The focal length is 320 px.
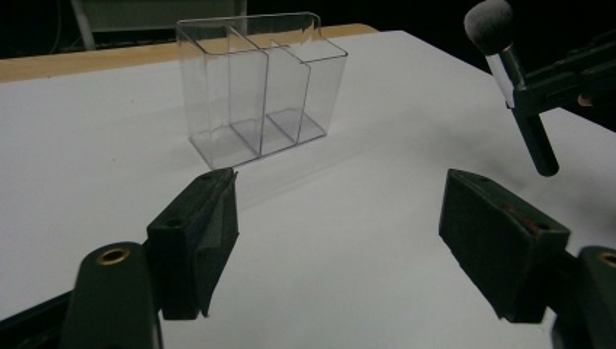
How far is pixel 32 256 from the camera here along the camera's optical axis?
0.613ft

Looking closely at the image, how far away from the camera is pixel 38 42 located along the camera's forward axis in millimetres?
1483

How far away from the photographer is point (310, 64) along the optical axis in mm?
249

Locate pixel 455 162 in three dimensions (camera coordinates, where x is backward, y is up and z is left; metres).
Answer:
(-0.336, 0.014, -0.157)

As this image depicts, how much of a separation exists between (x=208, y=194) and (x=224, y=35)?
0.210 m

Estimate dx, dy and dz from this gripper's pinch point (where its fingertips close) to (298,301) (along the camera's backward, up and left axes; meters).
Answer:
(-0.081, -0.071, 0.016)

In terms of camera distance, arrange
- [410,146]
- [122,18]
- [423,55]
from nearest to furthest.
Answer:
[410,146], [423,55], [122,18]

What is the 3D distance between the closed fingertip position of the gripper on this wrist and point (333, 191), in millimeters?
159

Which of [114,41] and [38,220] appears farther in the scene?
[114,41]

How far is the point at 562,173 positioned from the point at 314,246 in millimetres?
316

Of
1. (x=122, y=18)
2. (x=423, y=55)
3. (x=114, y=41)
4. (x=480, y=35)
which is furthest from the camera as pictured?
(x=114, y=41)

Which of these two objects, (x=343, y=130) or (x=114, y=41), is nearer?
(x=343, y=130)

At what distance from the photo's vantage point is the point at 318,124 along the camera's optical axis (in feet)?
1.011

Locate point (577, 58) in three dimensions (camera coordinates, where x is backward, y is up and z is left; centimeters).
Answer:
(-25.6, 9.5, -22.0)

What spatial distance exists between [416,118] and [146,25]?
61.82 inches

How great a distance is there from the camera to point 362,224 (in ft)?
0.821

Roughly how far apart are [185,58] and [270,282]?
0.551ft

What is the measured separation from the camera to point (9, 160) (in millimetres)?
237

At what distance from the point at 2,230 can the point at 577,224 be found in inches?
17.90

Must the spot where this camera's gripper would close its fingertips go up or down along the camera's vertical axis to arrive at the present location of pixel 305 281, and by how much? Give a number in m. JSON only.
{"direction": "down", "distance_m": 0.062}

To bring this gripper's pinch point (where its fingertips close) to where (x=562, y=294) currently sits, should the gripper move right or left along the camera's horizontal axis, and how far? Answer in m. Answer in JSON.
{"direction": "right", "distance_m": 0.043}

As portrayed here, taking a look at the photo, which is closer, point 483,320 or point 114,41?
point 483,320

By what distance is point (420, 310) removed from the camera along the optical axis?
204 millimetres

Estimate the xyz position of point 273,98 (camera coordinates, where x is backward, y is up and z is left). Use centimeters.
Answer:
(-24.7, 6.0, 2.7)

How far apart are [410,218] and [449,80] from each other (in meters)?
0.325

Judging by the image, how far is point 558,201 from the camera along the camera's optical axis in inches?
12.42

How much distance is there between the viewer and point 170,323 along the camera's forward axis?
17.3cm
